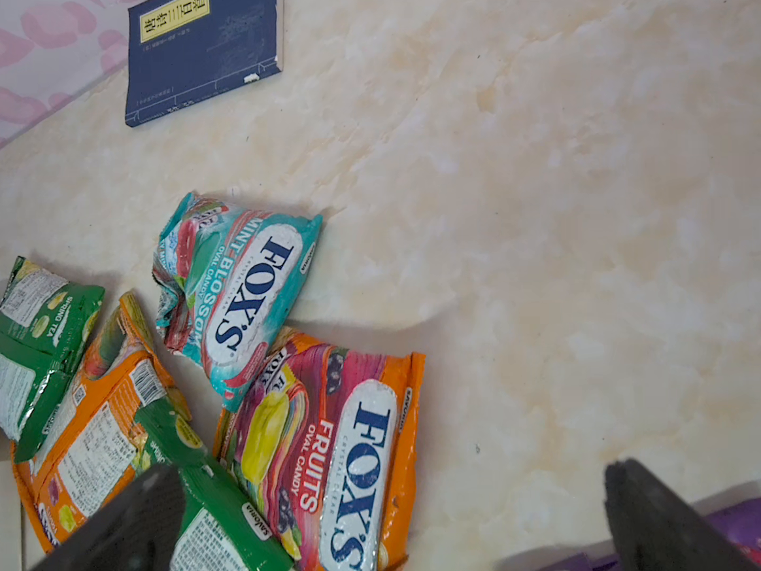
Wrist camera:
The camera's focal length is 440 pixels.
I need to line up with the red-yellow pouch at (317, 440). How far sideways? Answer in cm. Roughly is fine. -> 4 left
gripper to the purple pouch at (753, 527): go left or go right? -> right
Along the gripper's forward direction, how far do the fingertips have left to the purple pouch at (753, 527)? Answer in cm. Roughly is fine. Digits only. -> 5
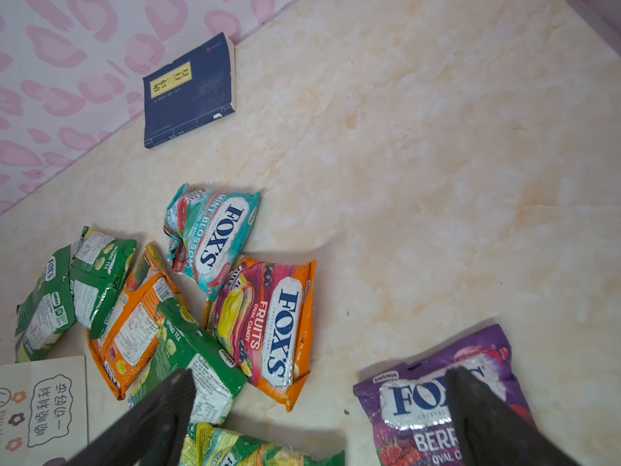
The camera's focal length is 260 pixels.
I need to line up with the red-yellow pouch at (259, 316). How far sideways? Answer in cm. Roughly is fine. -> 6 left
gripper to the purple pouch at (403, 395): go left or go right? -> right
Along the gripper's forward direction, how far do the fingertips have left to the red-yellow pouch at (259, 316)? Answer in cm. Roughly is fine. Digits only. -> 14
